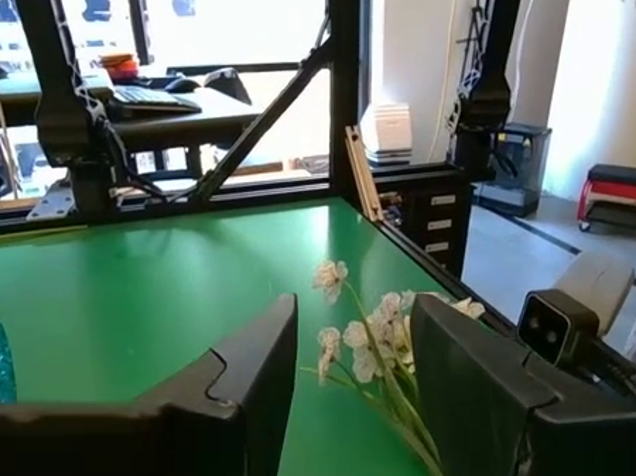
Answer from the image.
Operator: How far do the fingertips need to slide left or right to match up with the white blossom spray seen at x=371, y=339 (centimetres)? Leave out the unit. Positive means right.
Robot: 2.8
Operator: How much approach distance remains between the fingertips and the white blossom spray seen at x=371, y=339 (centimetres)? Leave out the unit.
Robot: 17.8
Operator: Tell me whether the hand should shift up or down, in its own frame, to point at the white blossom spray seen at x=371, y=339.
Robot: down
